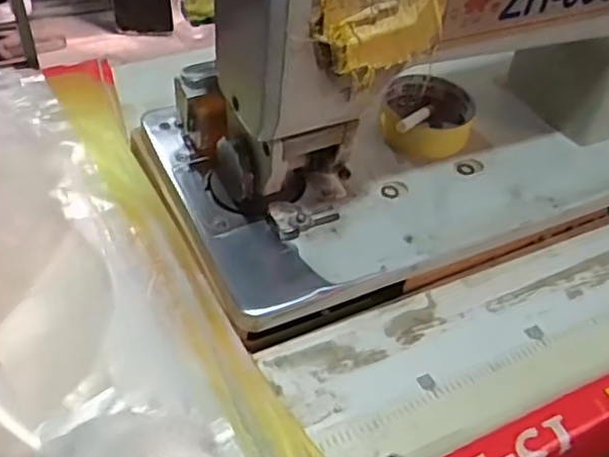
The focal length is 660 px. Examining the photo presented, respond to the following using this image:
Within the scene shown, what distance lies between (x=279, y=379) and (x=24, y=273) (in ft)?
0.627

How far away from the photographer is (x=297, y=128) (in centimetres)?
44.5

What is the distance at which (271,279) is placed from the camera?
18.45 inches

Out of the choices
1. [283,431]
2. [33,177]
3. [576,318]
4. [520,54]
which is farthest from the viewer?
[520,54]

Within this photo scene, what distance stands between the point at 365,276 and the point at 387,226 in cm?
5.5

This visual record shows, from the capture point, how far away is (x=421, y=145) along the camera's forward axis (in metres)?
0.565

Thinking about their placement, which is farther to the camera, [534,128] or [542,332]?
[534,128]

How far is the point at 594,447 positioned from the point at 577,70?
1.668ft

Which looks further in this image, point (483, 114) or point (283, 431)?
point (483, 114)

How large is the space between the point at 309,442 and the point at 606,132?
39.0 centimetres

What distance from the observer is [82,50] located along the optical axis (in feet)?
6.634

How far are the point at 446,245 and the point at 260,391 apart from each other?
0.596 feet

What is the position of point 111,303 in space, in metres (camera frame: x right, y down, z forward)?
(-0.133, 0.051, 0.453)

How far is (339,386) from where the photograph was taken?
46.8 cm

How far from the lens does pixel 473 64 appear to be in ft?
2.174

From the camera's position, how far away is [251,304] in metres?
0.454

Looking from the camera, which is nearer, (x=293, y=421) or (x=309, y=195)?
(x=293, y=421)

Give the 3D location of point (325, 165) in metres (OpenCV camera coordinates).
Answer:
(0.016, -0.049, 0.515)

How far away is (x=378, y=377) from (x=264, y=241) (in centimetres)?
12.5

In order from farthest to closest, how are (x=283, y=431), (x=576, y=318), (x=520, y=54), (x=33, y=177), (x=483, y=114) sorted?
1. (x=483, y=114)
2. (x=520, y=54)
3. (x=576, y=318)
4. (x=33, y=177)
5. (x=283, y=431)

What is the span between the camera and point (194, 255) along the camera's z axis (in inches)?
19.35

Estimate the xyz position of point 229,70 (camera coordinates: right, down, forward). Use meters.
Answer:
(-0.051, -0.106, 0.437)

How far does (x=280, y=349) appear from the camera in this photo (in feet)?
1.602
